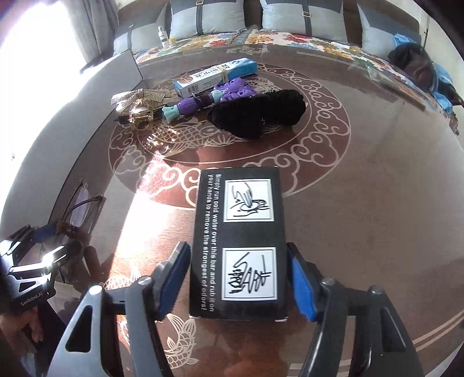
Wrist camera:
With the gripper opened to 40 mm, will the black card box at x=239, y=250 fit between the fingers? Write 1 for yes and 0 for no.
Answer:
0
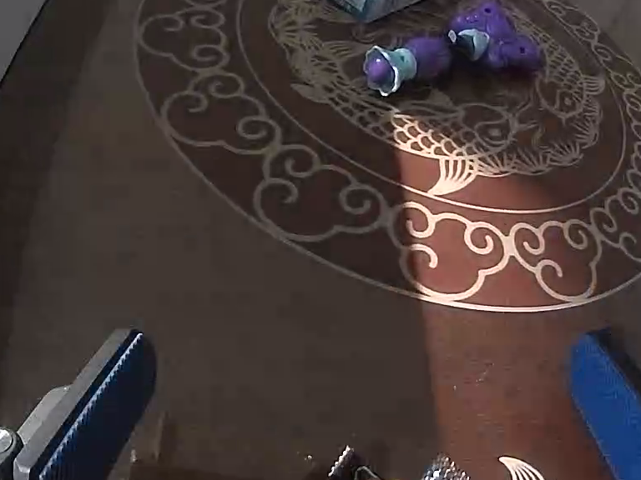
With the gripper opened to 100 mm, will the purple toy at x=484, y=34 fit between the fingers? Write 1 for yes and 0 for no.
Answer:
1
